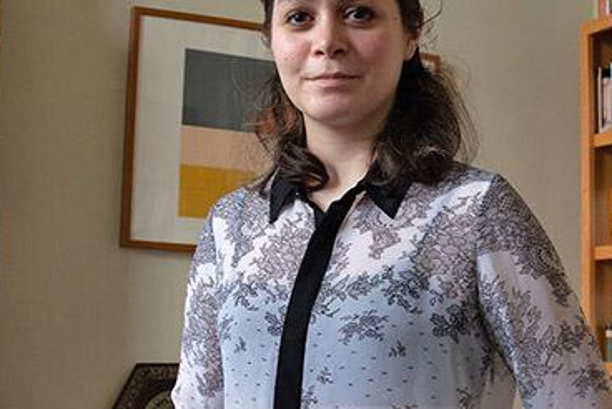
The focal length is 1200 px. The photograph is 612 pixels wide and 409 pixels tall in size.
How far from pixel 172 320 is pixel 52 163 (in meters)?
0.52

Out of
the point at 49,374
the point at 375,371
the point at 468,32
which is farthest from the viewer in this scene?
the point at 468,32

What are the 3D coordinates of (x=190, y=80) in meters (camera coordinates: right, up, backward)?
(-0.31, 0.34, -3.29)

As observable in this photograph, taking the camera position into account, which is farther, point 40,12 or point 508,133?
point 508,133

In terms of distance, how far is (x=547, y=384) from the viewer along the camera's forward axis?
109 centimetres

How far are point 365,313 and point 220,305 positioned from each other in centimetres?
21

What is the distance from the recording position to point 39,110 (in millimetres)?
3133

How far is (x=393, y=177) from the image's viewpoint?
1.18 meters

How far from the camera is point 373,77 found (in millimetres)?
1177

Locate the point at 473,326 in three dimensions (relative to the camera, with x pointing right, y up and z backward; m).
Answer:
(0.15, -0.11, -1.11)

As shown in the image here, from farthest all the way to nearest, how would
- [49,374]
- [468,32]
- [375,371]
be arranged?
[468,32]
[49,374]
[375,371]

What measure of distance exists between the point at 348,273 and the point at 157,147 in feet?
7.03

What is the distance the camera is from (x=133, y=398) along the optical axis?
313 cm

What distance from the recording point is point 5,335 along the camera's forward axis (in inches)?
120

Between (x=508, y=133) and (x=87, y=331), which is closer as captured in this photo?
(x=87, y=331)

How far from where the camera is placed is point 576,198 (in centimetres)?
380

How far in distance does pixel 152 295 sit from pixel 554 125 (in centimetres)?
142

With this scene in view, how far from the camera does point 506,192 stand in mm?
1145

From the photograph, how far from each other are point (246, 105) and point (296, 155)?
2.09 m

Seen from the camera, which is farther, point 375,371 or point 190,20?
point 190,20

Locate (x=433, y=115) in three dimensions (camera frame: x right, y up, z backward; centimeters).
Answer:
(13, 9, -124)

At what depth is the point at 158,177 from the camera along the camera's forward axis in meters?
3.22

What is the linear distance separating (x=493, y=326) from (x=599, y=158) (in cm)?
250
